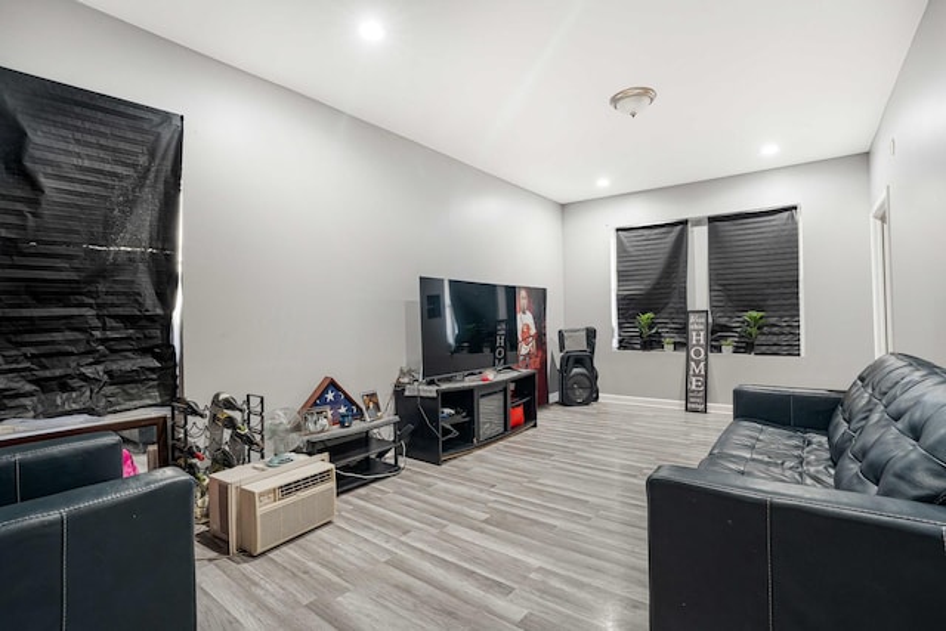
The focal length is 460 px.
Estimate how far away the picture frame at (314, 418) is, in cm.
294.5
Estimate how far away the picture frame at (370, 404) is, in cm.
346.8
